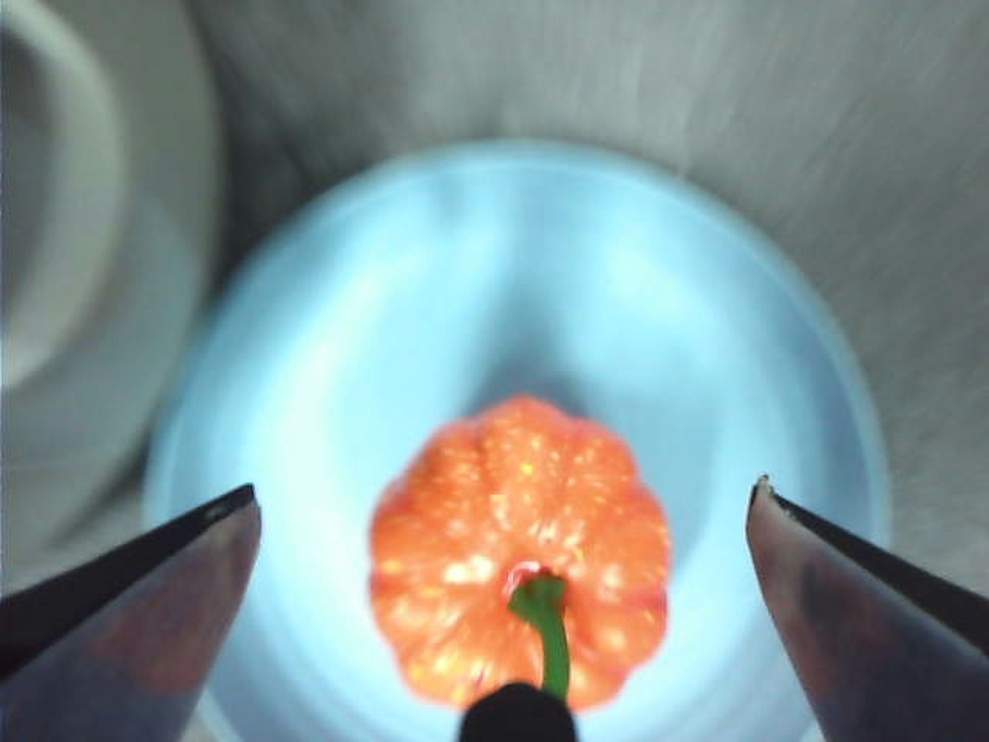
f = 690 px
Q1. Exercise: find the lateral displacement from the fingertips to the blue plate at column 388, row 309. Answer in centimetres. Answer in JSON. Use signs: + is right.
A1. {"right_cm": -3.7}

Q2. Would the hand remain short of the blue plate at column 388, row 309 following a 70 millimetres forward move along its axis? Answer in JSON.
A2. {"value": true}

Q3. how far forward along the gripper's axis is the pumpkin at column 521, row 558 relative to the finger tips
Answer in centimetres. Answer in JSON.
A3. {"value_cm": 1.9}

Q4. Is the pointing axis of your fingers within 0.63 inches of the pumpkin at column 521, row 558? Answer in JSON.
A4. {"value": false}

